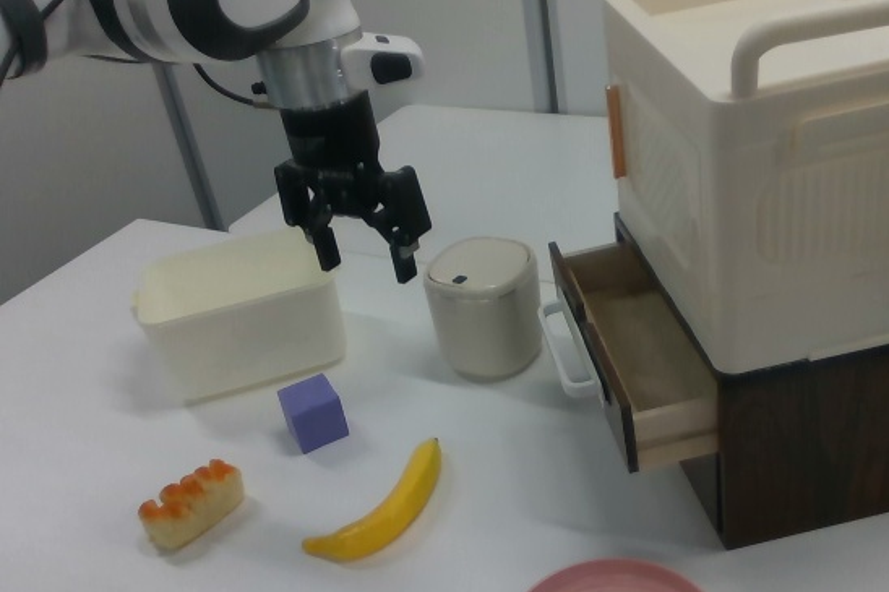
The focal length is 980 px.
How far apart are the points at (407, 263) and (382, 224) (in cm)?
4.1
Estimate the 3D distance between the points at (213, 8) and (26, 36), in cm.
13.6
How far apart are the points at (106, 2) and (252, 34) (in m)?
0.11
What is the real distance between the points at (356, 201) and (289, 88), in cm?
11.0
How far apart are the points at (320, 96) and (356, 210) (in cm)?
10.6
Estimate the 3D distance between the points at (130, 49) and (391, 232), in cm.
24.5
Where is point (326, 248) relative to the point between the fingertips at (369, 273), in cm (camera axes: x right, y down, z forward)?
-4.1, -2.3, 1.2
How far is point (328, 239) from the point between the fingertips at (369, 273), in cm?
5.2
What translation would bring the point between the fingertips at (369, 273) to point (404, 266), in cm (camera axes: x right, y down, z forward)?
3.7, -0.3, -3.9
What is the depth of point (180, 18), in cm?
66.4
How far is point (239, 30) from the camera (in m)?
0.68
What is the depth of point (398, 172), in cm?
81.6
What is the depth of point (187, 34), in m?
0.67
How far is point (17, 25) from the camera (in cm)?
67.4
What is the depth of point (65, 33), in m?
0.71
